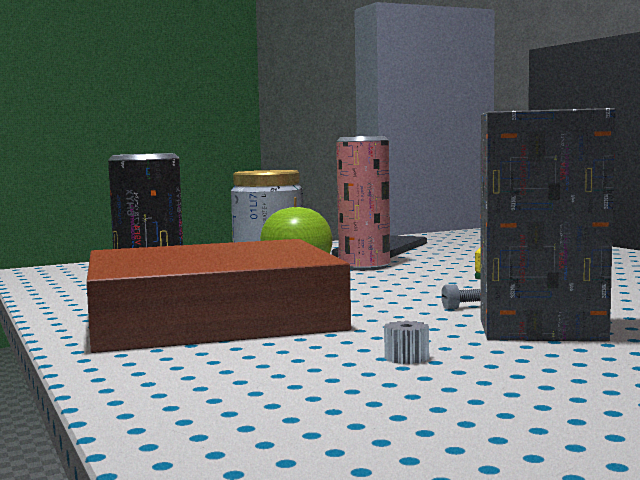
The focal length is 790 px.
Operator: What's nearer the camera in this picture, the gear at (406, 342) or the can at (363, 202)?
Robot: gear
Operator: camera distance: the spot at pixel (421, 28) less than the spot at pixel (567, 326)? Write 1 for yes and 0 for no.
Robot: 0
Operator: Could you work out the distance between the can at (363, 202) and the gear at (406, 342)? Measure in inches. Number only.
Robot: 13.2
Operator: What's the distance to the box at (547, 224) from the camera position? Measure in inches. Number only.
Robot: 19.8
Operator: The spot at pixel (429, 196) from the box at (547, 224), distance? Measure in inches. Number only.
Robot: 66.0
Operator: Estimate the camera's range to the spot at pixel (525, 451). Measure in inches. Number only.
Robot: 13.2
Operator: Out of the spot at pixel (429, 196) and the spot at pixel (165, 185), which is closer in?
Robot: spot at pixel (165, 185)
